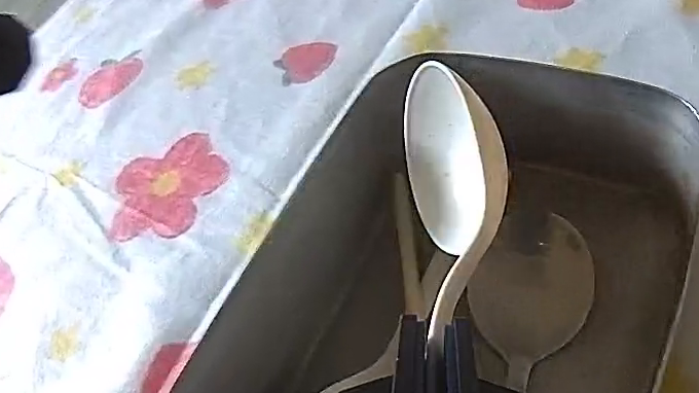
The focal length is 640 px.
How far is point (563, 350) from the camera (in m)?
0.203
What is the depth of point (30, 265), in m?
0.276
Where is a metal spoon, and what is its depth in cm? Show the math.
Pixel: (536, 286)
Edges: (498, 356), (569, 223)
Apparent size = sqrt((569 - 498)^2 + (356 - 223)^2) = 151 px
True size ≈ 5.3 cm
Distance = focal length * true size / apparent size = 640 * 5.3 / 151 = 22.5 cm
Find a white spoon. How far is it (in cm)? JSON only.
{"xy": [453, 173], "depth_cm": 17.0}
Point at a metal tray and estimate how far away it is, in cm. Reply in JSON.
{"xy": [685, 147], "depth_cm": 19.8}
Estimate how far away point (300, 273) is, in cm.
20.7
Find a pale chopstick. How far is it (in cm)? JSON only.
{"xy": [407, 245], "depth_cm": 22.6}
